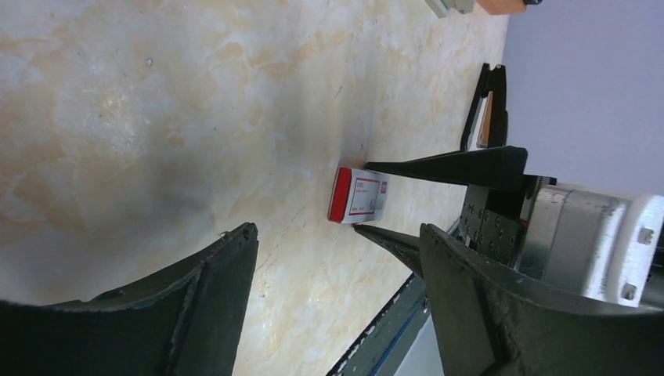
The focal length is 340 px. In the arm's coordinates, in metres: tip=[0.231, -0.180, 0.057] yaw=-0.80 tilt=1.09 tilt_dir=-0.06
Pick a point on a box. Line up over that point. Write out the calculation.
Box: at (360, 189)
Where the gripper would land: (259, 211)
Offset right in the image ≈ 0.086 m
Offset up in the image ≈ -0.004 m
Image right, in the arm's axes = (cos(yaw), sin(yaw)) = (cos(-0.80), sin(-0.80)) = (0.697, -0.717)
Image up, in the arm's axes = (-sin(yaw), cos(yaw)) = (0.717, 0.697)
Move = offset right · image right + offset up · image up = 0.086 · (0.697, -0.717) + (-0.004) · (0.717, 0.697) = (0.057, -0.064) m
Target = tip + move = (0.231, -0.180) + (0.057, -0.064) = (0.288, -0.244) m
Length of the move = √(0.057² + (-0.064)²) = 0.086 m
Lined up to begin with (within 0.02 m)? 0.086 ≥ 0.02, so no
